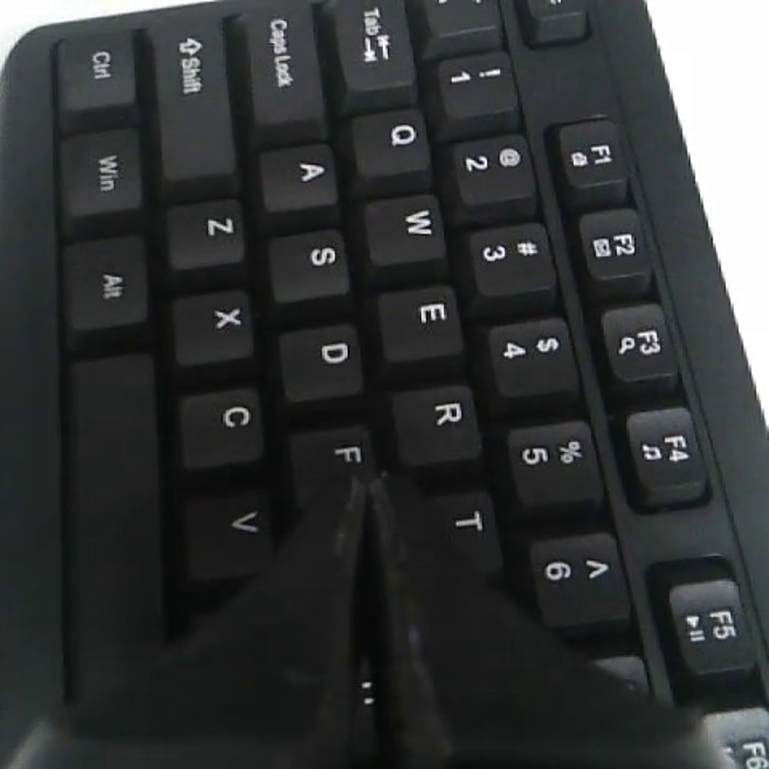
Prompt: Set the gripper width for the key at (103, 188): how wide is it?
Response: 0.6 inches.

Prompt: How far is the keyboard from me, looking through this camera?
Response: 5.9 inches.

